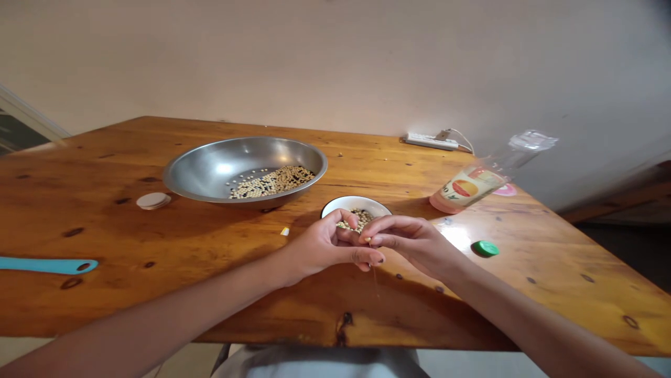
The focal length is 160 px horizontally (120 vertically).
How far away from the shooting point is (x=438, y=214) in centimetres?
32.8

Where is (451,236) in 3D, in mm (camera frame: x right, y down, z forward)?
(212, 109, 284)

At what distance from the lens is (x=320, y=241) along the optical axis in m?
0.16

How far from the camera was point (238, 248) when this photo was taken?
233 mm

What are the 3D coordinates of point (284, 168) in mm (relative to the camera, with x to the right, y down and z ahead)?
(-105, -65, 387)

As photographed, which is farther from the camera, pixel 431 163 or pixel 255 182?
pixel 431 163

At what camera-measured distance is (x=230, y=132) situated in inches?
20.85

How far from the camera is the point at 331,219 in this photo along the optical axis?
0.19 meters

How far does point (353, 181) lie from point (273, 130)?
0.41 m

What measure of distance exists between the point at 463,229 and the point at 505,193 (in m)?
0.23

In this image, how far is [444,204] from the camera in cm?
32.0

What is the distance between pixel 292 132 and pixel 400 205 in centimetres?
49.0

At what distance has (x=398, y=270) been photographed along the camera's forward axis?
228mm

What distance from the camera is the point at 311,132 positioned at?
0.60m

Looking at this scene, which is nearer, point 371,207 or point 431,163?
point 371,207

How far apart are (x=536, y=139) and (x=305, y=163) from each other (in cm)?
34.4

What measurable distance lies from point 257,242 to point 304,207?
107 millimetres

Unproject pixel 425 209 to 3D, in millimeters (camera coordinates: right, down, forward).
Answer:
(197, 53, 334)

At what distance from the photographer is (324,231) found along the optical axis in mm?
171

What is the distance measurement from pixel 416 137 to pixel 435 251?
576 millimetres

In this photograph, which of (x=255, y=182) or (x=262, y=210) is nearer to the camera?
(x=262, y=210)

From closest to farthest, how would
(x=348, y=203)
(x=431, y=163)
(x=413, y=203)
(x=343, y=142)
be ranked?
(x=348, y=203)
(x=413, y=203)
(x=431, y=163)
(x=343, y=142)

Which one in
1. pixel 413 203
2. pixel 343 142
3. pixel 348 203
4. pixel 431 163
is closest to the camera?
pixel 348 203
